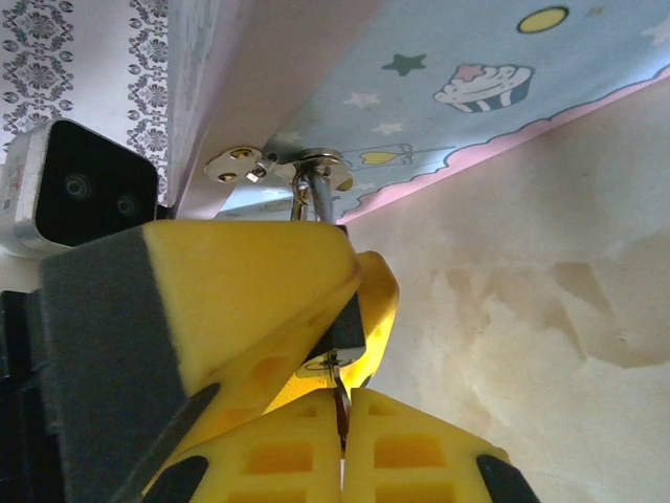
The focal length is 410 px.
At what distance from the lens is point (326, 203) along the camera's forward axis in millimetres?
100

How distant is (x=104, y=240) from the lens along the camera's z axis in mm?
80

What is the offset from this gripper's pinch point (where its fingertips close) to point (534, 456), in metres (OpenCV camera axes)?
(0.047, 0.013, 0.004)

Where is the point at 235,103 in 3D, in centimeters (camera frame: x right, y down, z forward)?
(-1.7, -2.7, 7.2)

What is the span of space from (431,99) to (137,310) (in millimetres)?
66

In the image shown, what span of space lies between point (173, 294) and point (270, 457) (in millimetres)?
33

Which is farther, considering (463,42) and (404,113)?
(404,113)

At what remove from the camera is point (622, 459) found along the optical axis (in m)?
0.080

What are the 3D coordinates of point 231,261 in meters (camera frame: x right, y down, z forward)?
(-0.019, 0.001, 0.076)

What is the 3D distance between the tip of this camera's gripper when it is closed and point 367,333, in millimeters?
20

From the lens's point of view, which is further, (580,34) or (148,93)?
(148,93)

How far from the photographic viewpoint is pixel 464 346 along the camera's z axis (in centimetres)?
11.9

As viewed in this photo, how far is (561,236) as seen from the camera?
0.092 metres

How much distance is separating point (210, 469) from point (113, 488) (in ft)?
0.062

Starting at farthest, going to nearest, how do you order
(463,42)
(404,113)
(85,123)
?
1. (85,123)
2. (404,113)
3. (463,42)

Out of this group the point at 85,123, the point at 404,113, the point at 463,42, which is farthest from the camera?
the point at 85,123

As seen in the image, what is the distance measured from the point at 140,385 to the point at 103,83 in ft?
1.936

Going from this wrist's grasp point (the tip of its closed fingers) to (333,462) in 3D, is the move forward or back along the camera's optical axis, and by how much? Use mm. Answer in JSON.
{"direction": "back", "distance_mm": 30}

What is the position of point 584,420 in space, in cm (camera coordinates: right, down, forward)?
(5.3, 3.5, 8.7)

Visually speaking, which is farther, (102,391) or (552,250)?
(552,250)

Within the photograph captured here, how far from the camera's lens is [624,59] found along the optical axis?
0.068m

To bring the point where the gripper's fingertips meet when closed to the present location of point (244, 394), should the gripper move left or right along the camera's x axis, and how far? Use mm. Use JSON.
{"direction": "left", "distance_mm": 18}

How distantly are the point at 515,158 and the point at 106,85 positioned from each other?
58.5cm

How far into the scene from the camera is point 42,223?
0.120 meters

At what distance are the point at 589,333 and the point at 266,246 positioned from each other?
0.229 ft

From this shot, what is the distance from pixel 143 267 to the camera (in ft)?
0.242

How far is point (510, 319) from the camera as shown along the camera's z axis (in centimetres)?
10.5
